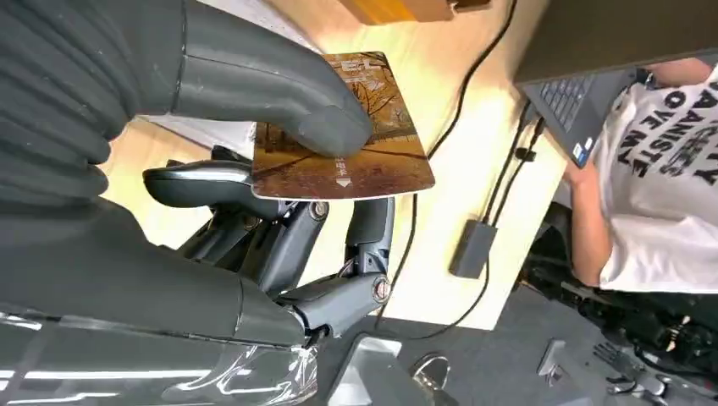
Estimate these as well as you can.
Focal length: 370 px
The camera is separated from the spot at [199, 213] by 240 mm.
The camera is separated from the spot at [598, 231] by 674 mm.
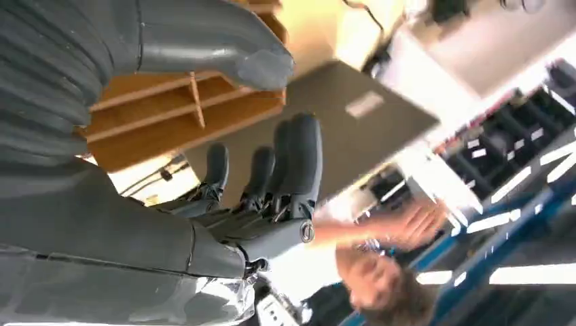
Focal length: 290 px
The camera is separated from the spot at [119, 167] by 263 mm.
The camera is separated from the spot at [167, 78] by 246 mm.
